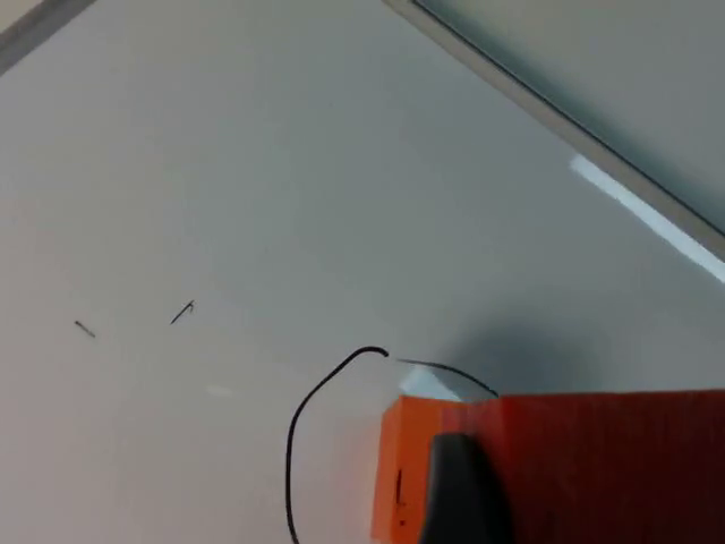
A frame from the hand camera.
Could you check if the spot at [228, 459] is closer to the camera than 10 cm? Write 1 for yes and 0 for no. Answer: 0
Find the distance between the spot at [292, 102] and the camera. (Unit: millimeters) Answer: 336 mm
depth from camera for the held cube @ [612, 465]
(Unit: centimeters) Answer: 10.1 cm
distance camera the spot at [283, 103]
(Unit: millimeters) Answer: 335 mm
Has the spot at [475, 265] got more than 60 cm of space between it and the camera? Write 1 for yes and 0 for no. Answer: 0
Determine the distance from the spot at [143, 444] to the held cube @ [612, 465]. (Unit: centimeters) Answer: 22.0 cm
